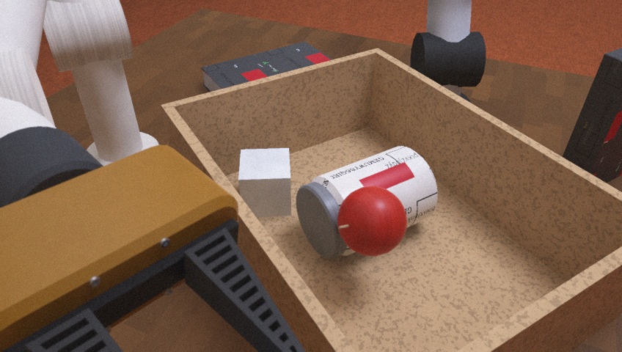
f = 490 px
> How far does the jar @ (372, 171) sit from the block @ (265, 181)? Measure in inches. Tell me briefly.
About 4.7 inches apart.
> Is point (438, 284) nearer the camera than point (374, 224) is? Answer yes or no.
no
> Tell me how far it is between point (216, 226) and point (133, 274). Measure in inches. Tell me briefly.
Approximately 1.9 inches.
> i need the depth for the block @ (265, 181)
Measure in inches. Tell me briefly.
21.0 inches from the camera.
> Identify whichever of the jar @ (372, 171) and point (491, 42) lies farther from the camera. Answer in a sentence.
My answer is point (491, 42).
